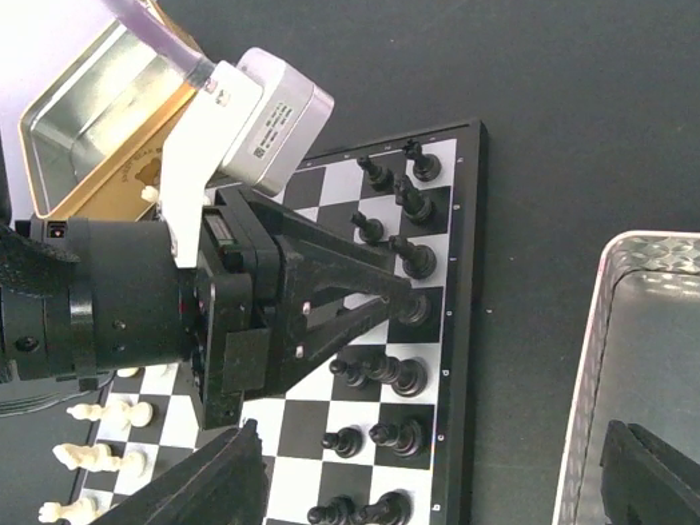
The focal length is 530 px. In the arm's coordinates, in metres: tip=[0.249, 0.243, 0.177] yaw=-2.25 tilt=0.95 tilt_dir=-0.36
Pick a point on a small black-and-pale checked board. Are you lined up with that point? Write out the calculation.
Small black-and-pale checked board: at (326, 190)
Where the gripper would land, going straight down: (559, 483)
Offset right in the picture ≈ -0.141 m
Offset up in the picture ≈ 0.186 m
Picture right, in the arm's axes = (cos(yaw), sin(yaw)) = (cos(-2.25), sin(-2.25)) = (-0.628, -0.778)
Picture up, in the arm's axes = (-sin(yaw), cos(yaw)) = (0.778, -0.628)
Move = offset right × picture right + offset up × picture up = -0.141 × (-0.628, -0.778) + 0.186 × (0.778, -0.628) = (0.233, -0.007) m
Goal = tip + move = (0.249, 0.243) + (0.233, -0.007) = (0.482, 0.236) m
Length of the move = √(0.233² + (-0.007)²) = 0.233 m
Lined up (within 0.02 m)? 0.233 ≥ 0.02, so no
